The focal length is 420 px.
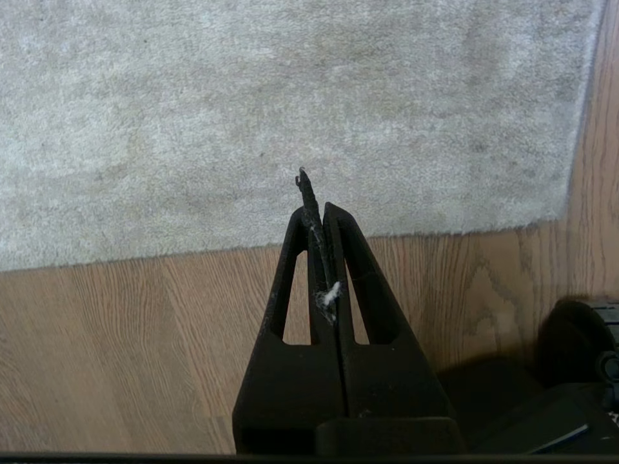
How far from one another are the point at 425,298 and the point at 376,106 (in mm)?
253

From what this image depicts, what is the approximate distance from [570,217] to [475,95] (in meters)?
0.20

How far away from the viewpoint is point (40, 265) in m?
0.52

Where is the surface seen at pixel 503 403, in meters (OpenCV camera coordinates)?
(0.225, 0.199, 0.494)

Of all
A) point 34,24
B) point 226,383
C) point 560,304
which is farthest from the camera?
point 226,383

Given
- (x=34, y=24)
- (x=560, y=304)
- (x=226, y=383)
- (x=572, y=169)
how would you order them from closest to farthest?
(x=34, y=24) < (x=572, y=169) < (x=560, y=304) < (x=226, y=383)

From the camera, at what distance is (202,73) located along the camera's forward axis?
42.6cm

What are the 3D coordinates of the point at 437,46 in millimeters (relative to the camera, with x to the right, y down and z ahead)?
(124, -181, 417)

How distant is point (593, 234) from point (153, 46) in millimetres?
538

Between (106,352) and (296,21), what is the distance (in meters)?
0.50

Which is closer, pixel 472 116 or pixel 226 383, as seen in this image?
pixel 472 116

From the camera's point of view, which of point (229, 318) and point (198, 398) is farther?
point (198, 398)

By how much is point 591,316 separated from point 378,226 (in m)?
0.25

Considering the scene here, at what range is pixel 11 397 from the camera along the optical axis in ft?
2.02

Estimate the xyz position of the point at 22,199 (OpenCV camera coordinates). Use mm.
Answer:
(-344, -39, 481)

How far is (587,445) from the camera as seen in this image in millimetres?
340

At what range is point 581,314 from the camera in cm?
48.8

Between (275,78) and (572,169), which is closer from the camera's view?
(275,78)

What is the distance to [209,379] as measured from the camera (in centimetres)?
59.8

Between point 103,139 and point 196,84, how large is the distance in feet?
0.41

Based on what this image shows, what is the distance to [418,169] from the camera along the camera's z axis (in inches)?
18.21

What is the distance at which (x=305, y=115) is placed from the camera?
1.452ft

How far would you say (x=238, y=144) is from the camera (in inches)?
17.93
